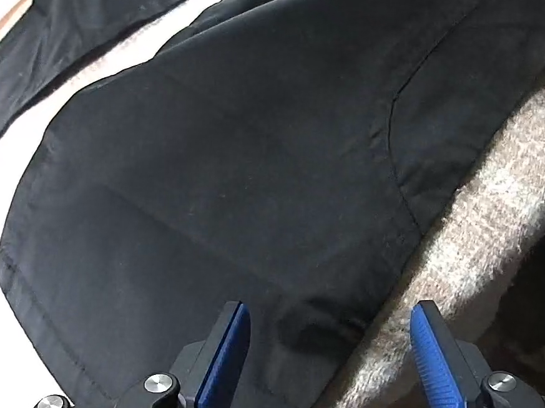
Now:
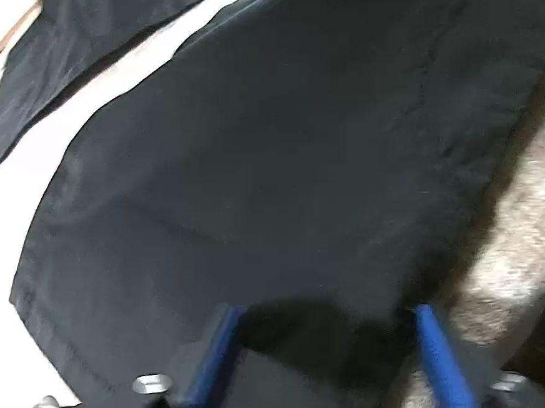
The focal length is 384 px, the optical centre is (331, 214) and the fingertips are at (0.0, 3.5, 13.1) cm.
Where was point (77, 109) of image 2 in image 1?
[63, 96]
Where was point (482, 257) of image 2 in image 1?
[431, 244]
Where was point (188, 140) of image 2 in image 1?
[167, 133]
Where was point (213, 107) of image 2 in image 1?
[191, 103]
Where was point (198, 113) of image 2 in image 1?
[177, 108]
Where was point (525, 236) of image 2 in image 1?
[474, 226]
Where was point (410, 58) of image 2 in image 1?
[379, 87]
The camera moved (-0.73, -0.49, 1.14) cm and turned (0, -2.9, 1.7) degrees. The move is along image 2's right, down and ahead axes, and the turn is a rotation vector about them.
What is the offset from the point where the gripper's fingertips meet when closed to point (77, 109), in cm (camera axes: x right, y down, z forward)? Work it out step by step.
Same point in image 1: (63, 96)
Lens distortion: too large to triangulate
Depth by eye ≈ 19.4 cm
Right of the camera ≈ -15.8 cm
Down from the camera ≈ -6.5 cm
From the fingertips = (right, down, depth) - fingertips = (-15.8, -6.5, 19.4) - (0.0, 3.5, 13.1) = (-15.8, -10.0, 6.3) cm
If I closed now, would that point be between the fingertips? no
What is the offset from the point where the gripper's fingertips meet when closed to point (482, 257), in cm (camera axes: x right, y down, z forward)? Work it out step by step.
Same point in image 1: (431, 244)
Lens distortion: too large to triangulate
Depth by eye ≈ 11.7 cm
Right of the camera ≈ 4.9 cm
Down from the camera ≈ 1.4 cm
From the fingertips = (right, down, depth) - fingertips = (4.9, 1.4, 11.7) - (0.0, 3.5, 13.1) = (4.9, -2.1, -1.4) cm
If I closed now, would that point be between the fingertips? no
